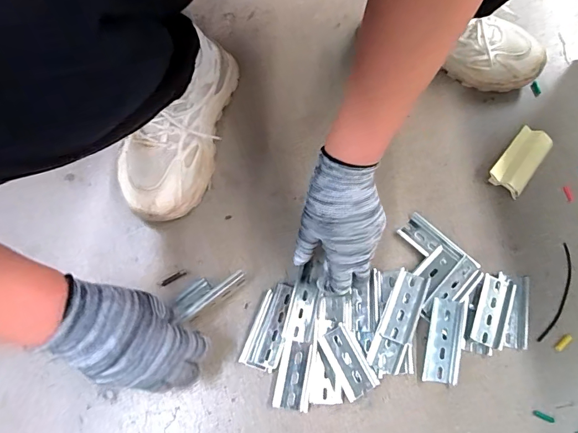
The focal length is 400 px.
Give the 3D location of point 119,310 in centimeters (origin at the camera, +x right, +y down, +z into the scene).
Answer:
(-14.0, 7.9, 36.8)

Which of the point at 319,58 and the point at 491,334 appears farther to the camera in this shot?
the point at 319,58

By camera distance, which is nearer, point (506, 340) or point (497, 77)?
point (506, 340)

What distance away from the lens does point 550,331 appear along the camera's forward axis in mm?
411

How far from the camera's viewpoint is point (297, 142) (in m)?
0.539

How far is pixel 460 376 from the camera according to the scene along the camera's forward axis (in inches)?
15.98

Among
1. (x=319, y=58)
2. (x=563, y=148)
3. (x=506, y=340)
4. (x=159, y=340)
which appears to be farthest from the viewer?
(x=319, y=58)

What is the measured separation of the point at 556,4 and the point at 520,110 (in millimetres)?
210

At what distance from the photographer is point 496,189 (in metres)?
0.479

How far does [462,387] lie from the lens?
15.88 inches

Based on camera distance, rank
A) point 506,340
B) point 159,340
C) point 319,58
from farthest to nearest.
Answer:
point 319,58 > point 506,340 > point 159,340

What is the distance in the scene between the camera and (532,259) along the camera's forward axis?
1.447ft

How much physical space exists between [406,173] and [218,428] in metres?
0.355

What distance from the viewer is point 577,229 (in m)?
0.445

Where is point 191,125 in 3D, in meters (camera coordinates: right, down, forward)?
(-0.108, -0.105, 0.481)

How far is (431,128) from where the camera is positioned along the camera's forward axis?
51.8cm

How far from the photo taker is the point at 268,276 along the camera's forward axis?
0.472 meters

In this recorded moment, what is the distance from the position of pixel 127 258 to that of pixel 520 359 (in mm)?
453

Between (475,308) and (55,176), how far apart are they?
1.720 ft

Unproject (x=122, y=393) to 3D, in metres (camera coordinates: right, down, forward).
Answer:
(-0.166, 0.180, 0.446)

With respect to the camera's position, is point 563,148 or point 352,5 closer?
point 563,148

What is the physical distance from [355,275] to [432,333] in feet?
0.363

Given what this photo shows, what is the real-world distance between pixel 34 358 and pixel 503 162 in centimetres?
57.1
